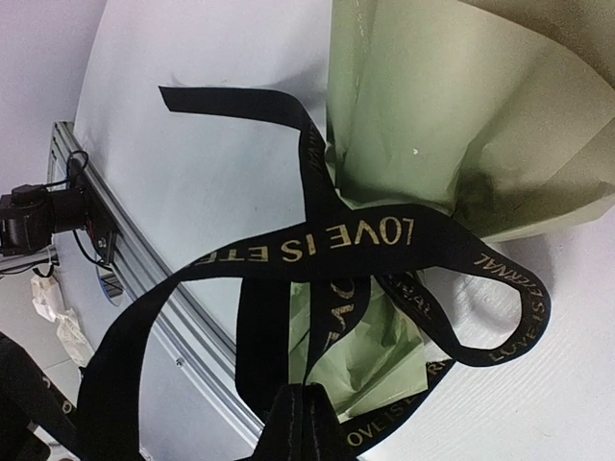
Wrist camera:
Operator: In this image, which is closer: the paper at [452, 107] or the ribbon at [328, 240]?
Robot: The paper.
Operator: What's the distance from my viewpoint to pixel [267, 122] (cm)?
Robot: 24.3 cm.
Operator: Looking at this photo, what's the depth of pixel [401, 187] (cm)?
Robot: 11.8 cm.
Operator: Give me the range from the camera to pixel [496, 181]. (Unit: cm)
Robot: 12.3 cm.
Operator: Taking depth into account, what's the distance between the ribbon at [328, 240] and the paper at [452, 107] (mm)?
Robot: 61 mm.
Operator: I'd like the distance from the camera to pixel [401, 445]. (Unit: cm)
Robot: 22.6 cm.
